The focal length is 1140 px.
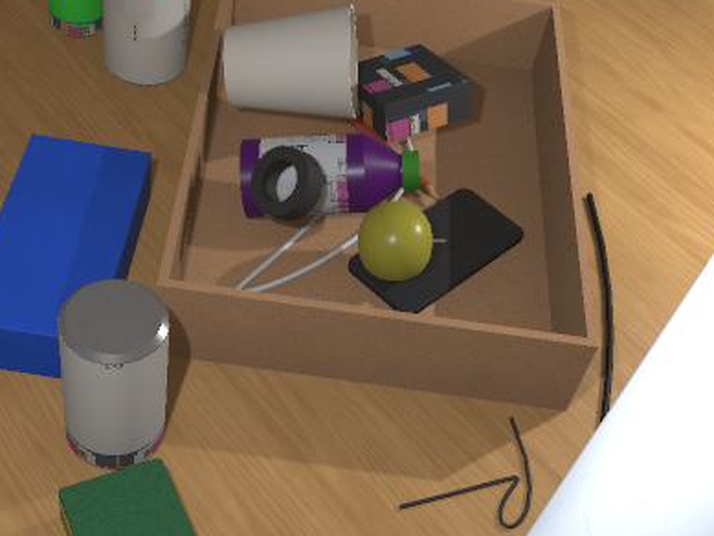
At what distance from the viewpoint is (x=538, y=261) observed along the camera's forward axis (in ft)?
3.05

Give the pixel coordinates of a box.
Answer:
(52, 248)

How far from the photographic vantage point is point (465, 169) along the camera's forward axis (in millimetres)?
991

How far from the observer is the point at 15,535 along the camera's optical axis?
69.9cm

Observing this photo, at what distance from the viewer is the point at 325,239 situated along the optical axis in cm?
90.9

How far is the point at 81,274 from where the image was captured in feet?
2.58

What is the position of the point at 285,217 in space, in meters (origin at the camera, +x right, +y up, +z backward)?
(-0.053, 0.037, -0.837)

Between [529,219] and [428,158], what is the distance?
0.337ft

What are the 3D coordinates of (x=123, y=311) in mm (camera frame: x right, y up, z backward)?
(-140, -26, -677)

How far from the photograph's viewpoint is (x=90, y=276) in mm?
788

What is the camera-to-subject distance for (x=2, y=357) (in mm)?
770

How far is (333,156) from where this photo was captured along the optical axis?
2.842 feet

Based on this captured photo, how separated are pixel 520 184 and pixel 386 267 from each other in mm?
199

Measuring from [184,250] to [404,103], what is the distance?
216 mm
